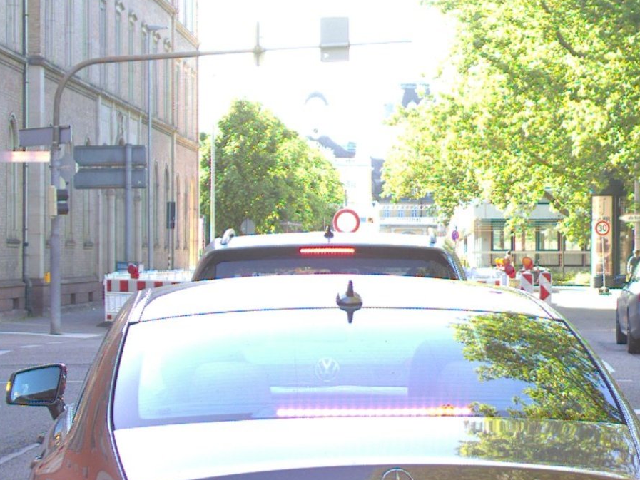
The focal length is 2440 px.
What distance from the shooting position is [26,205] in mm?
54323

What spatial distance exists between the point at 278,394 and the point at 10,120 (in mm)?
47134

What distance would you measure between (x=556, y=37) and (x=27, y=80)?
21.9m

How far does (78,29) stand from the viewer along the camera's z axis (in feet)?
197

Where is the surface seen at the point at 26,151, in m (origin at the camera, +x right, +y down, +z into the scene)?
(-6.44, -1.93, 54.24)

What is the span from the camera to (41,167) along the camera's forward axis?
56.5 metres

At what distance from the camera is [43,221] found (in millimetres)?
56484

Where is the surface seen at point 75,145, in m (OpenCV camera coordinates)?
(-5.92, -2.28, 59.84)

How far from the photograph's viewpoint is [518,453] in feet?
19.1

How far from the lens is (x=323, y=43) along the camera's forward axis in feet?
157

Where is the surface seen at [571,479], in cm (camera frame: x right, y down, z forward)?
(60, 56, 576)

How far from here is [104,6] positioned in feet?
211

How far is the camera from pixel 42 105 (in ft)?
185

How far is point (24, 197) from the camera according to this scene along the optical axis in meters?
54.2
